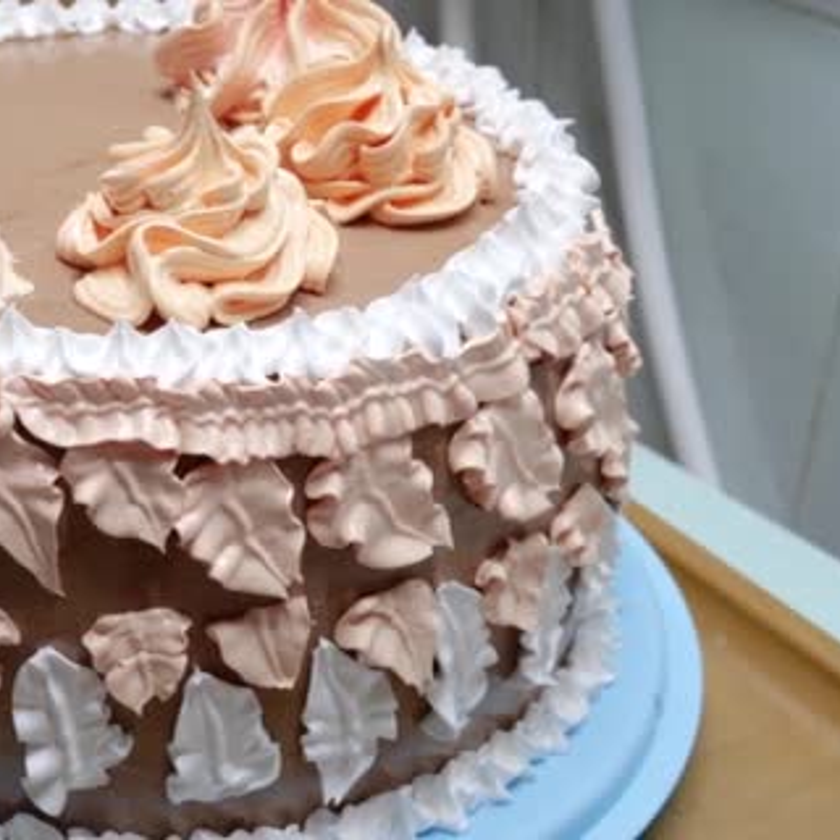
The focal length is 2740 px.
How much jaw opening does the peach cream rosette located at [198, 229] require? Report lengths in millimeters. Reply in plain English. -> To fit around the peach cream rosette located at [198, 229], the fingers should spread 62 mm.
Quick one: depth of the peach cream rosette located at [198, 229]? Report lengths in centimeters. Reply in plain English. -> Measured from the camera, the peach cream rosette located at [198, 229] is 63.1 cm away.
